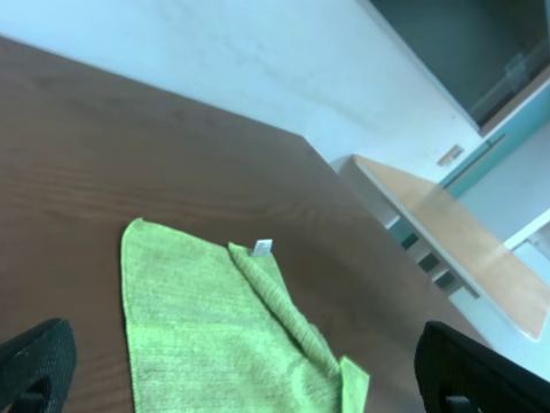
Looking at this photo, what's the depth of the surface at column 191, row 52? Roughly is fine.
72 centimetres
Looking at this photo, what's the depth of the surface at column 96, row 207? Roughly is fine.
37 centimetres
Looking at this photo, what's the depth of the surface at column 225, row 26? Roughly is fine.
73 centimetres
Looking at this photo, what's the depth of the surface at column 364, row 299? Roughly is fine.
63 centimetres
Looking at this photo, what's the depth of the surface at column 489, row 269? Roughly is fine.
150 centimetres
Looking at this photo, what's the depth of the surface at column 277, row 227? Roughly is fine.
61 centimetres
